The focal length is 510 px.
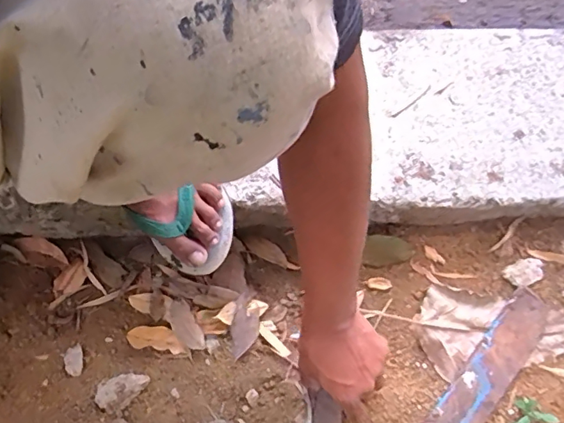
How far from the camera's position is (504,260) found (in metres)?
0.69

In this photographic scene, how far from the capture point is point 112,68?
0.15 meters

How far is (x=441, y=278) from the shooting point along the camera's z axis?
680 millimetres

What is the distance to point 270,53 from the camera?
0.17 meters

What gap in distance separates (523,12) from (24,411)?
0.92 meters

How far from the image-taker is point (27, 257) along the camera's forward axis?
2.022 feet

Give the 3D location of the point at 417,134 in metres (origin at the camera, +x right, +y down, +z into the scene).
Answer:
(0.160, -0.093, 0.656)

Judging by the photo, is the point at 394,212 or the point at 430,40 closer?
the point at 394,212

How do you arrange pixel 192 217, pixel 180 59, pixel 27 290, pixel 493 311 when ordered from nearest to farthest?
pixel 180 59 → pixel 192 217 → pixel 27 290 → pixel 493 311

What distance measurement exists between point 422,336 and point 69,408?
437mm

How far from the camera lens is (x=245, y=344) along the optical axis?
2.082 ft

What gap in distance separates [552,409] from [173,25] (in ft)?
2.15

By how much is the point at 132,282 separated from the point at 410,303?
0.36 m

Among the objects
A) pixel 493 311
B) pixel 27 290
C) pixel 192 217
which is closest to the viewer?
pixel 192 217

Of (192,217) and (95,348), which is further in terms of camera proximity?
(95,348)

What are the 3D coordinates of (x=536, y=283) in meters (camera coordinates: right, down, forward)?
(0.310, 0.091, 0.681)

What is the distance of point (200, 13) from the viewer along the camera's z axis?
153 mm

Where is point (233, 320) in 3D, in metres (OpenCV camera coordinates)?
(-0.065, 0.140, 0.639)

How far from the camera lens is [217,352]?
0.63 meters

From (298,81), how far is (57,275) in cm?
54.4

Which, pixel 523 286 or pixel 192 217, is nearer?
pixel 192 217

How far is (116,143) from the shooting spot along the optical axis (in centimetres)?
17.5

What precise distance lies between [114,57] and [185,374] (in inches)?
20.99
